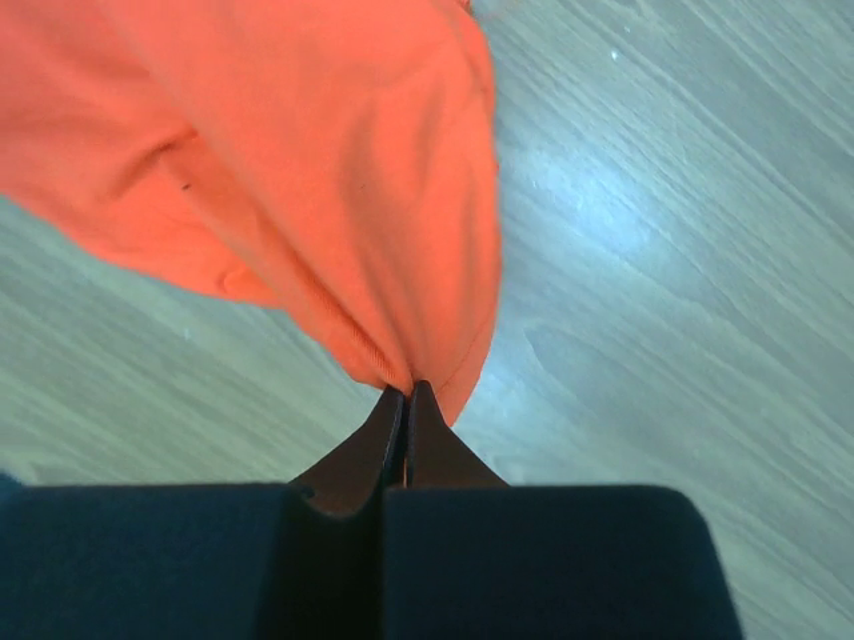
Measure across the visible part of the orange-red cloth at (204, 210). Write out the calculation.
Real span ≈ 21.7 cm
Edges: (31, 210), (495, 210)
Apparent span = 495 - 31 = 464 px
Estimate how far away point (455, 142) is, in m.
0.229
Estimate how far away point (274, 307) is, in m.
0.264
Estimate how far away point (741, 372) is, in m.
0.269
